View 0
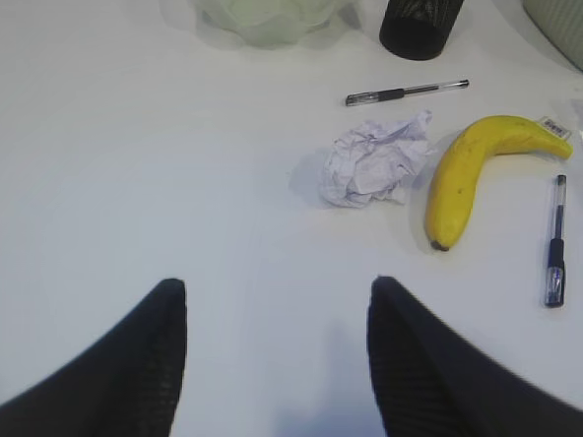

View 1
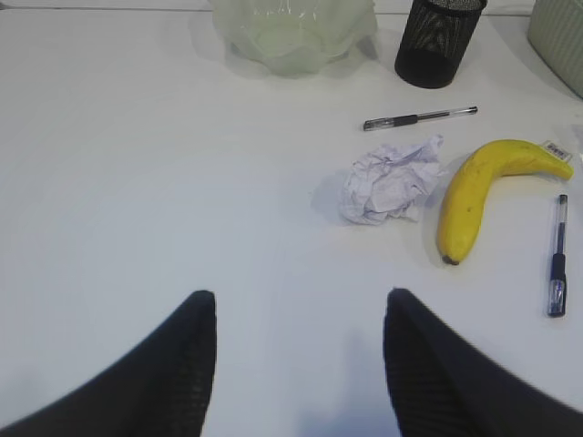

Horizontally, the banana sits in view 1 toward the right.
